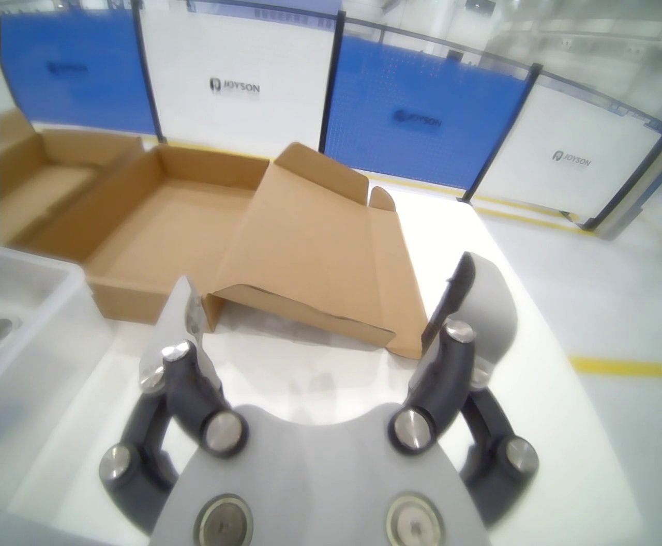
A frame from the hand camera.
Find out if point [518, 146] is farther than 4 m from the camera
no
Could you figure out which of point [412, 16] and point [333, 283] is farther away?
point [412, 16]
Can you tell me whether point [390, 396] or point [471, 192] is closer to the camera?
point [390, 396]
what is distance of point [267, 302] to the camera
roughly 0.23 m
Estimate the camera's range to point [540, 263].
roughly 2.00 m
